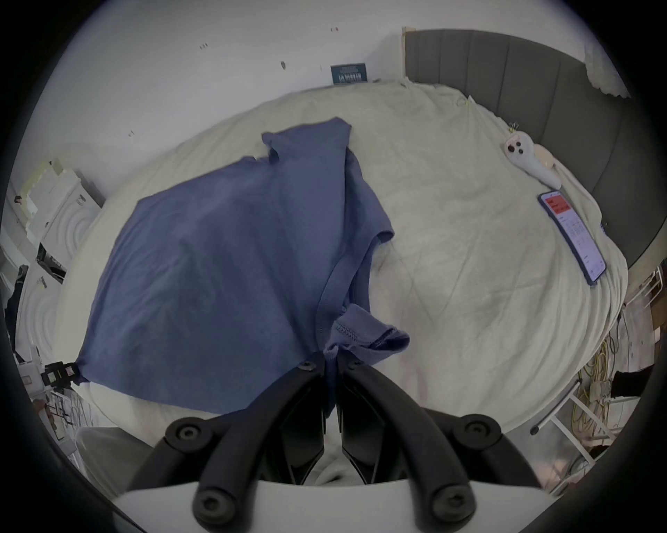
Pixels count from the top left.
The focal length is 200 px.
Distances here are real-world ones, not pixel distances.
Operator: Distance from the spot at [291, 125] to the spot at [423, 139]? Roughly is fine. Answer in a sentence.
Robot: Between the spot at [423, 139] and the spot at [291, 125], the distance is 30 cm.
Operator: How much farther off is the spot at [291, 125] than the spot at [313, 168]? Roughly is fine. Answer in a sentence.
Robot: Depth-wise, the spot at [291, 125] exceeds the spot at [313, 168] by 13 cm.
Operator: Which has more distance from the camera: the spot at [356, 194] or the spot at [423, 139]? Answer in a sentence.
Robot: In this photo, of the spot at [423, 139] and the spot at [356, 194], the more distant one is the spot at [423, 139].
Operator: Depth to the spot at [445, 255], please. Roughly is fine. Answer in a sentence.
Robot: In camera coordinates, the spot at [445, 255] has a depth of 17 cm.
